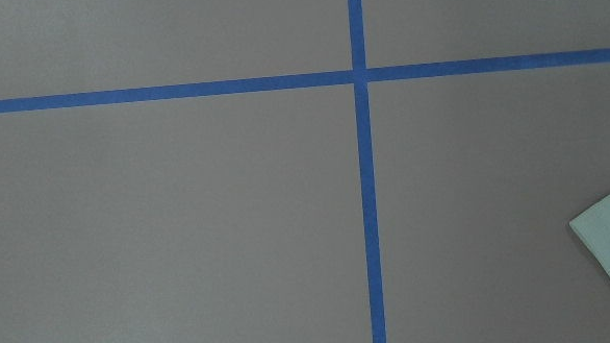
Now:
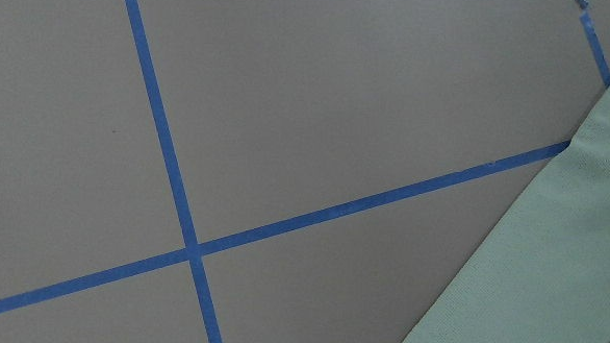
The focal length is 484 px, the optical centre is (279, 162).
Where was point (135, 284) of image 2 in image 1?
[293, 97]
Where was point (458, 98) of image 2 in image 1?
out of view
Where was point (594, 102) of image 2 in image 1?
out of view
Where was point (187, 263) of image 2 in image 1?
[352, 85]
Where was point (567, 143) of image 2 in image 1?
out of view
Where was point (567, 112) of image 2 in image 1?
out of view
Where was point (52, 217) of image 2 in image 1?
[219, 12]
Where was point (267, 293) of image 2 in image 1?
[431, 135]
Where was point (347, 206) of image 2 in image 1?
[544, 58]
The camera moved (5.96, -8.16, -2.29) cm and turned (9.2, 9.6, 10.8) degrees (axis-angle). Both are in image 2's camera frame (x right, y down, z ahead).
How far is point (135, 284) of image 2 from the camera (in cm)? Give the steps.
Same point in image 1: (293, 97)
Lens distortion: small
Corrected for the turn = (293, 97) rotated by (-9.2, -9.6, -10.8) degrees = (207, 181)
Shift in y = 181 - 284 = -103 px
Pixels from centre = 181 - 162 = 19 px
Depth = (focal length · move down - pixels from centre · move ahead) / shift = (484 · (-8.16) - 19 · (-2.29)) / (-103) = (-3949.44 - (-43.51)) / (-103) = -3905.93 / (-103) = 37.9 cm
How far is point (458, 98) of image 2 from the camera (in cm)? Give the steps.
Same point in image 1: out of view, so can't triangulate
Depth ≈ 42.6 cm
